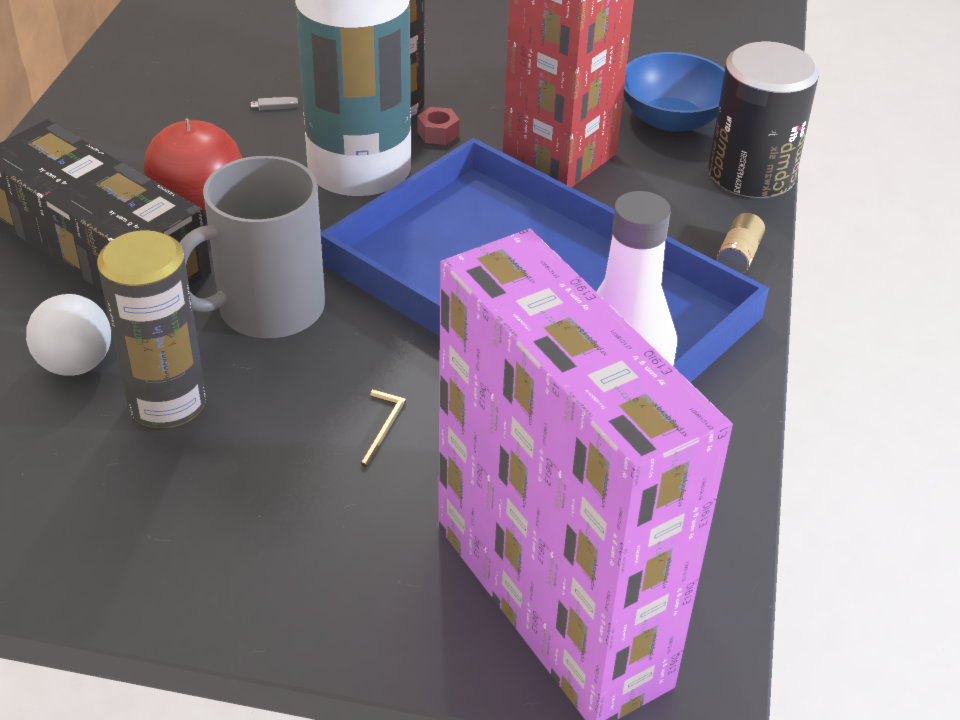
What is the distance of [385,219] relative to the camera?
1.082 meters

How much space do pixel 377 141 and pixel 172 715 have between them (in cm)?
103.3

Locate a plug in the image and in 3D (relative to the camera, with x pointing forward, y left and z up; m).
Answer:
(275, 103), at (1.206, 0.183, 0.229)

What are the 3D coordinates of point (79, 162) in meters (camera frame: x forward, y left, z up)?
(1.036, 0.307, 0.152)

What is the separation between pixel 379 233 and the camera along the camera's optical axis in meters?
1.077

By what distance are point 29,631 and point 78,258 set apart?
1.071 ft

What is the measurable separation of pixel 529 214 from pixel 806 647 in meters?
1.065

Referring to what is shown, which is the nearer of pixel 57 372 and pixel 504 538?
pixel 504 538

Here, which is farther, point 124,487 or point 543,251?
point 124,487

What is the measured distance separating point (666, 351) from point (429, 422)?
0.214 m

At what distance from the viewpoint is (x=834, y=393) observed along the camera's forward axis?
2.307 meters

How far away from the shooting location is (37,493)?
87.2cm

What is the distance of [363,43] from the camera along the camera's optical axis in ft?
3.356

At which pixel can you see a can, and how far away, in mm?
(153,327), 851 mm

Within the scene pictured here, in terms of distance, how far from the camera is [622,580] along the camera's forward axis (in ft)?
2.176

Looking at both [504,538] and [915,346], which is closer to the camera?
[504,538]

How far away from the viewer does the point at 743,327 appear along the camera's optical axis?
39.21 inches

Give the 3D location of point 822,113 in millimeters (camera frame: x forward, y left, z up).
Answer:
(2955, -750, 539)

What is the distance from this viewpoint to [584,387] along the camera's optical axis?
64.3 cm
